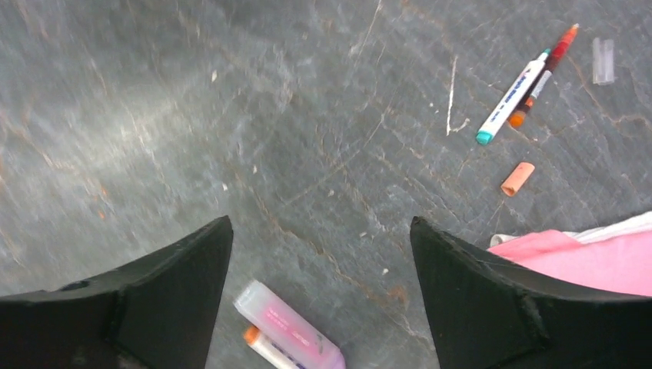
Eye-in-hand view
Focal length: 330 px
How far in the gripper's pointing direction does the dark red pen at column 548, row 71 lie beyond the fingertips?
18.1 cm more.
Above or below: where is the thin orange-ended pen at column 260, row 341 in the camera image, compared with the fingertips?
The thin orange-ended pen at column 260, row 341 appears below the fingertips in the camera image.
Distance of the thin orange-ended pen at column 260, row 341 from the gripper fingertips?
11.7 cm in a straight line.
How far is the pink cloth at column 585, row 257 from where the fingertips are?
approx 23.4 cm
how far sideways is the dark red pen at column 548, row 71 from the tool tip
Around 19.9 cm right.
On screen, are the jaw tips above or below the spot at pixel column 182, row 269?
In the photo, the jaw tips are above the spot at pixel column 182, row 269.
